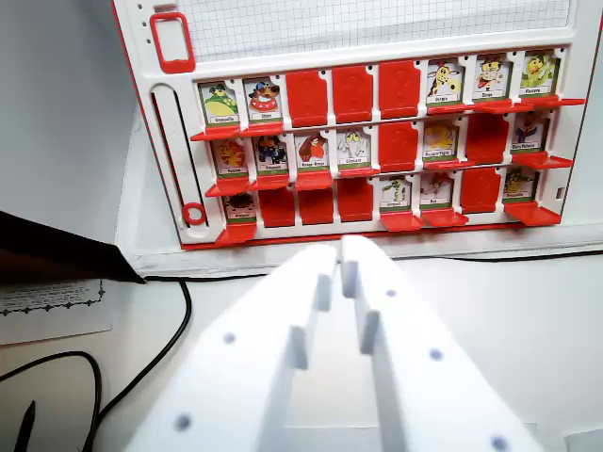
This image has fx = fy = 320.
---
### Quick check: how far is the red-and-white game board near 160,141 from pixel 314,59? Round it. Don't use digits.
Thirteen centimetres.

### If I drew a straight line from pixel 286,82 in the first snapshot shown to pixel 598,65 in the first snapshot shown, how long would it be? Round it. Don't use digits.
Twenty-two centimetres.

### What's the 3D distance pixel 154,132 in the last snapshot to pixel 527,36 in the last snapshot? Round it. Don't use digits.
Twenty-seven centimetres.

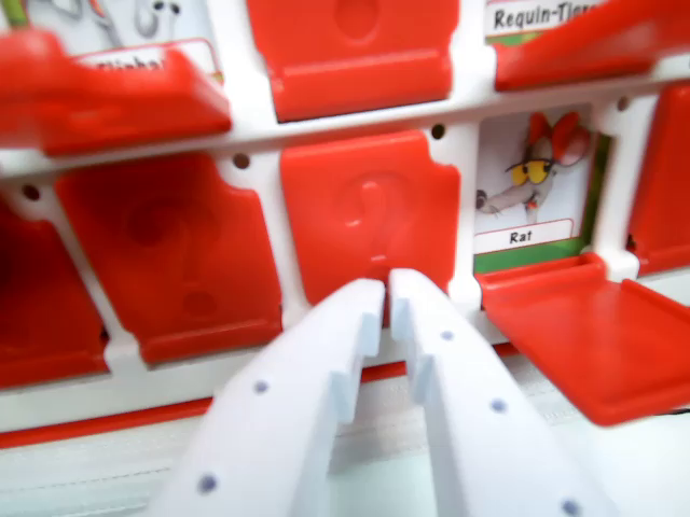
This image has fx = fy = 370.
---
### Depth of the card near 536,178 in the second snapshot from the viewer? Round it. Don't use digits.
Seven centimetres.

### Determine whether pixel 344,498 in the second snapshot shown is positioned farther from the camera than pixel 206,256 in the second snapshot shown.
Yes.

